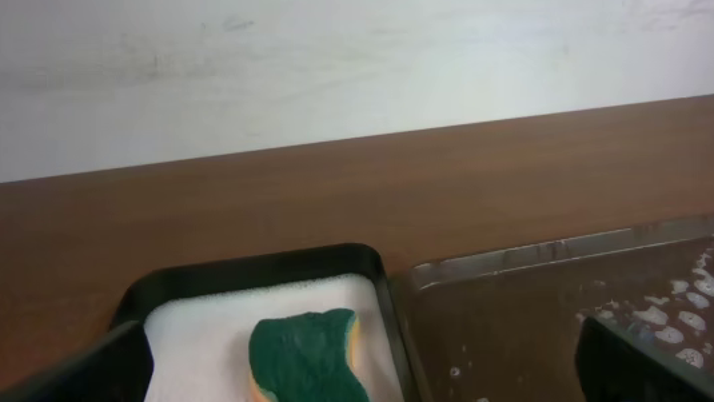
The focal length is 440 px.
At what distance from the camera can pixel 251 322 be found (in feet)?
1.05

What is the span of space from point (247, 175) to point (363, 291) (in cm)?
28.7

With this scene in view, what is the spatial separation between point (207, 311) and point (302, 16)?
389mm

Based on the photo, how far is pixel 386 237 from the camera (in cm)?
42.3

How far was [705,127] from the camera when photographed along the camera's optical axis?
1.924ft

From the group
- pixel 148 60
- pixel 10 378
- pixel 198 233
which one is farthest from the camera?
pixel 148 60

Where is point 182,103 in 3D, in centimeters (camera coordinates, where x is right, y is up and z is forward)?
(-23.4, 13.1, 58.1)

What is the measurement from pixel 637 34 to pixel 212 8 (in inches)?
23.83

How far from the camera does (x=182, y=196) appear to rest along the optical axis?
52.5 centimetres

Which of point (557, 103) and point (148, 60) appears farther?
point (557, 103)

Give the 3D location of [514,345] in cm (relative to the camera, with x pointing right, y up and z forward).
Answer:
(10.8, -9.9, 29.6)

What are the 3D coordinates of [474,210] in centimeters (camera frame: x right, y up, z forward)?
(12.3, -1.0, 45.1)

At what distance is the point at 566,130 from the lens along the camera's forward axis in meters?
0.61

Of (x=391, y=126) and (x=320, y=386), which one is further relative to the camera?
(x=391, y=126)

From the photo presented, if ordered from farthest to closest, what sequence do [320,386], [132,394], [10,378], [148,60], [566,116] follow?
[566,116], [148,60], [10,378], [320,386], [132,394]

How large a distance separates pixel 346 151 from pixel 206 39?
0.23 meters

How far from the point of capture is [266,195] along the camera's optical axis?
0.51 meters

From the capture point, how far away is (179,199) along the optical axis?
518mm

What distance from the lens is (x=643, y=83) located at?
2.198 ft

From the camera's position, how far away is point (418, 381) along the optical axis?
0.27m

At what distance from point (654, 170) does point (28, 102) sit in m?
0.77

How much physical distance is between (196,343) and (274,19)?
407 mm
